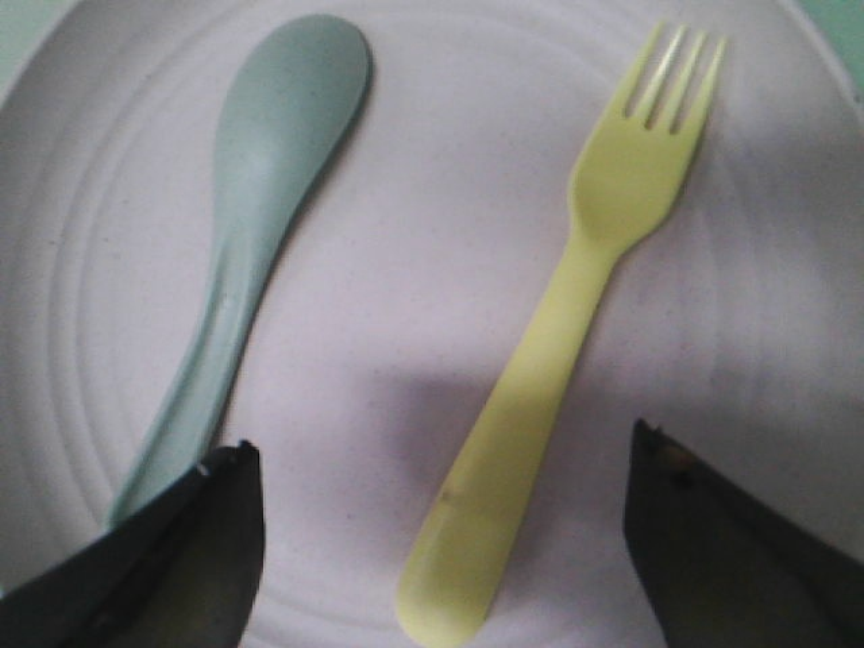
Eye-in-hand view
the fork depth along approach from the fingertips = 6.9 cm
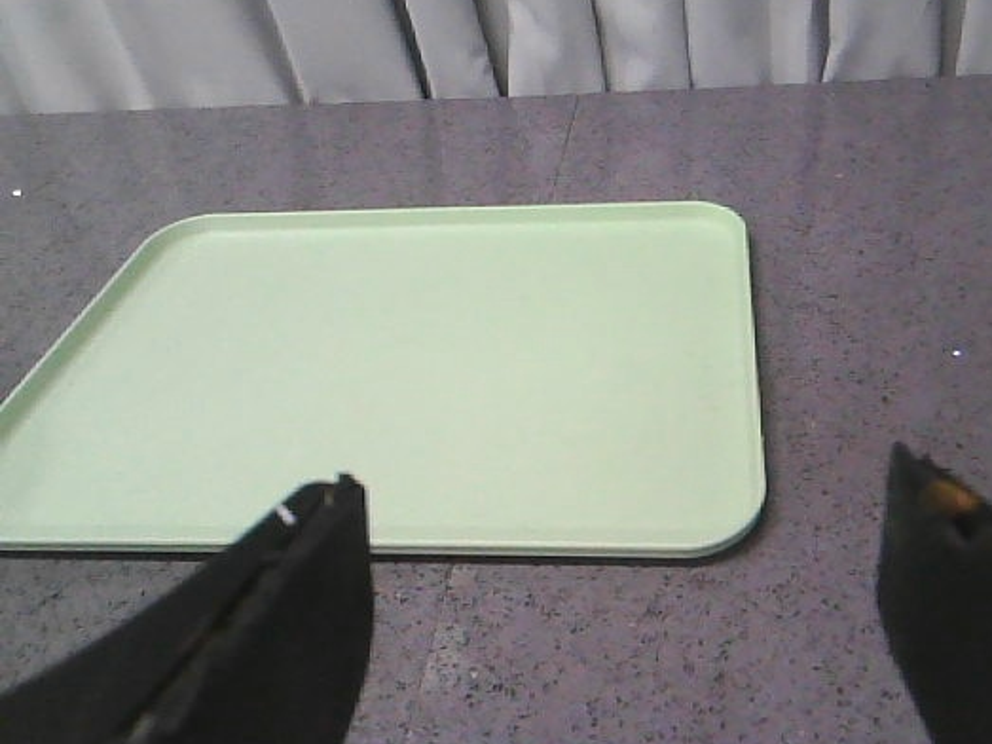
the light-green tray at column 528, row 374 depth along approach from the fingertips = 32.5 cm
